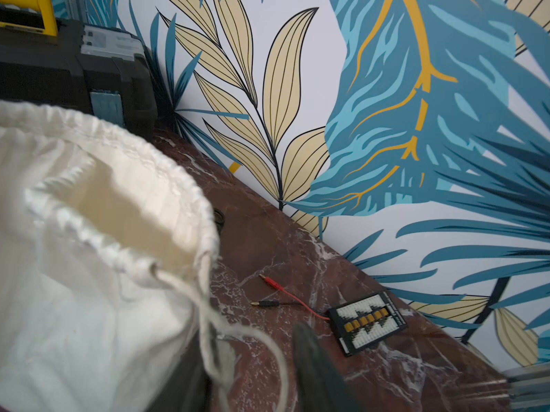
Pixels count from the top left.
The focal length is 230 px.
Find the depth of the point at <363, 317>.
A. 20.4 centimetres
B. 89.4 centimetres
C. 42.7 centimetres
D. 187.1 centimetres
C. 42.7 centimetres
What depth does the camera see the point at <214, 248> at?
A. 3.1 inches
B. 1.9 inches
A. 3.1 inches
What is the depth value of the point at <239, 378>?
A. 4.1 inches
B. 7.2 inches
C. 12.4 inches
C. 12.4 inches
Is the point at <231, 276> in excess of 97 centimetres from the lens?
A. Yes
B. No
B. No
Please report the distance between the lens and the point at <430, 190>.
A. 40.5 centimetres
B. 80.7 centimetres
A. 40.5 centimetres
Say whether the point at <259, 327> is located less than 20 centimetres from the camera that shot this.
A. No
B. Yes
A. No
